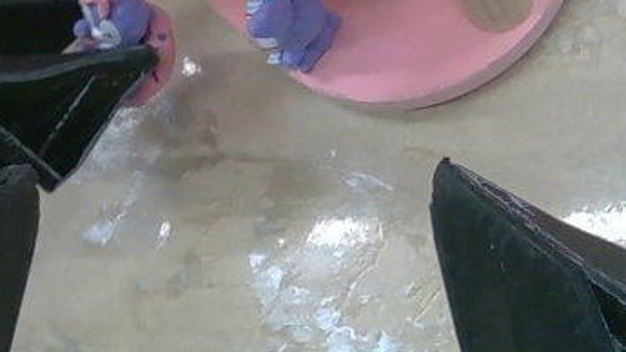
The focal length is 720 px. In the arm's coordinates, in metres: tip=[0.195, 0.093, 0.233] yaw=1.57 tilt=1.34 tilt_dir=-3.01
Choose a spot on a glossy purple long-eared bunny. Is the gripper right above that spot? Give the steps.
Glossy purple long-eared bunny: at (293, 19)
Where the gripper would land: (478, 310)
Gap right in the picture ≈ -0.045 m
Gap up in the picture ≈ 0.120 m
Picture right, in the arm's axes = (cos(yaw), sin(yaw)) = (cos(1.57), sin(1.57)) = (0.001, 1.000)
Picture up, in the arm's axes = (-sin(yaw), cos(yaw)) = (-1.000, 0.001)
Move = gap right * picture right + gap up * picture up = -0.045 * (0.001, 1.000) + 0.120 * (-1.000, 0.001) = (-0.120, -0.045) m
Goal = tip + move = (0.195, 0.093) + (-0.120, -0.045) = (0.075, 0.048) m
Distance to move = sqrt((-0.120)^2 + (-0.045)^2) = 0.128 m
Lined up (within 0.02 m)? 0.128 >= 0.02, so no
